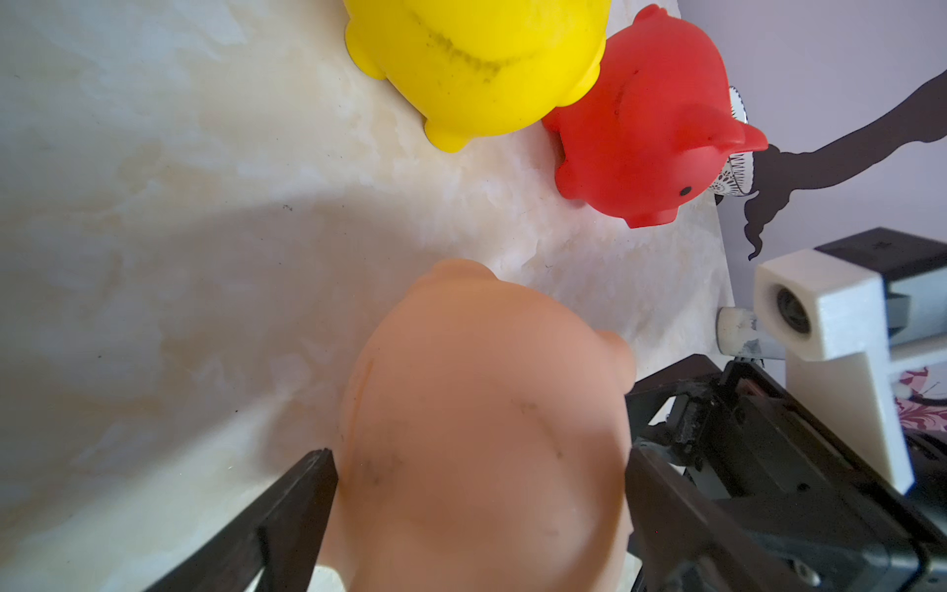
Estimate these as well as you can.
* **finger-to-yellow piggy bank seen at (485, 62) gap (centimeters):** 12.8
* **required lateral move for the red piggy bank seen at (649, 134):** right
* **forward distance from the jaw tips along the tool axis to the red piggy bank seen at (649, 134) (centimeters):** 14.3
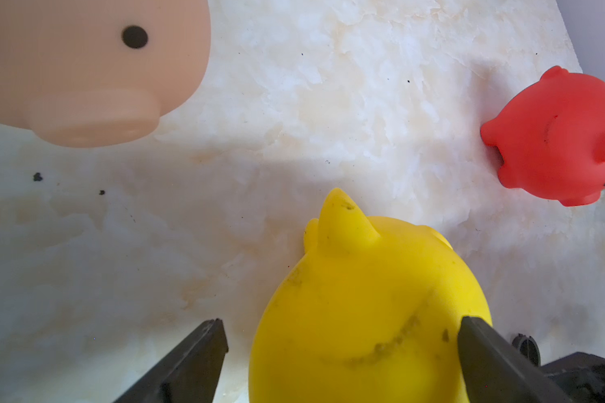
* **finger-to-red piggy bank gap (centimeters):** 25.7
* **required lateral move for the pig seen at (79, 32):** left
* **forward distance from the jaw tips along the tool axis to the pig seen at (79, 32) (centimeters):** 2.7
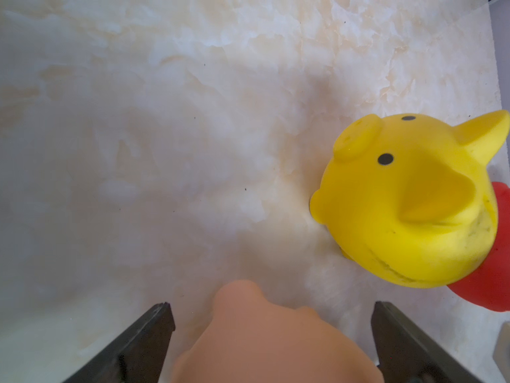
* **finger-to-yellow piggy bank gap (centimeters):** 8.4
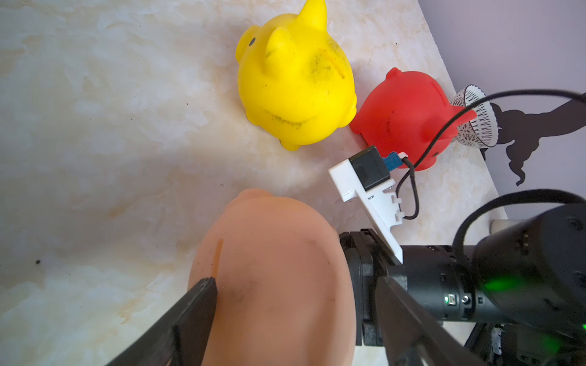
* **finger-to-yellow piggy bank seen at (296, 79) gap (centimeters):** 13.7
